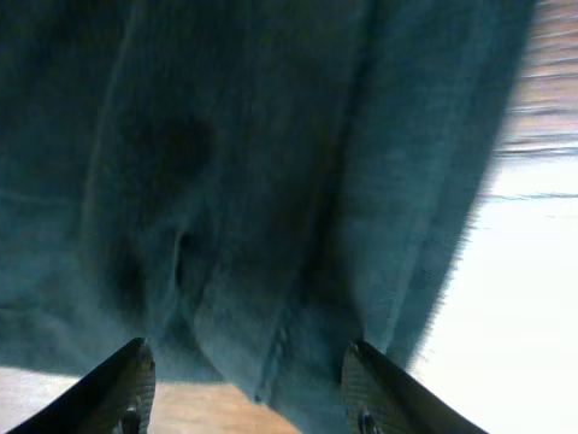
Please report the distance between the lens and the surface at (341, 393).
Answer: ~11.0 centimetres
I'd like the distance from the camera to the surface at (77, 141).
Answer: ~10.1 centimetres
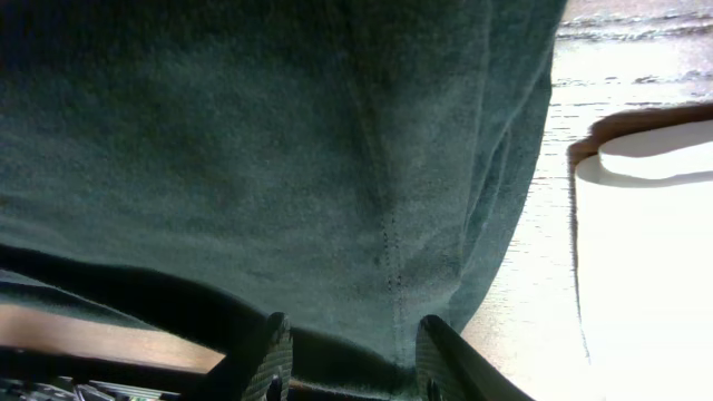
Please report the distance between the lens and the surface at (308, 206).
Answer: ~10.0 centimetres
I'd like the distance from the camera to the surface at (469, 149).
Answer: ~8.3 centimetres
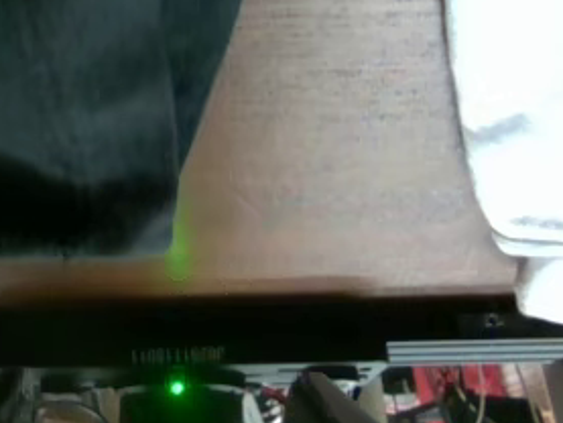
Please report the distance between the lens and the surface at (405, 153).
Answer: ~19.1 centimetres
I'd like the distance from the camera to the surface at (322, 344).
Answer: ~32.3 centimetres
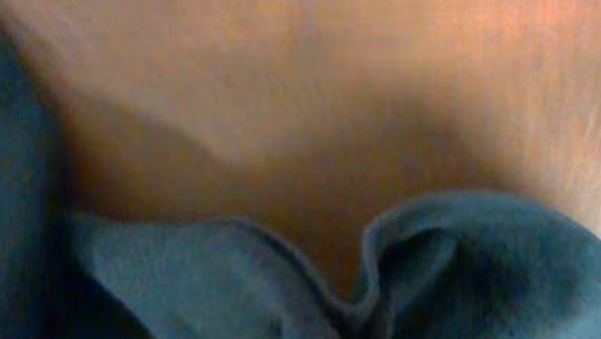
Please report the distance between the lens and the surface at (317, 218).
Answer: ~13.9 centimetres
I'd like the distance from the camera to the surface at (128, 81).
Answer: ~16.0 centimetres
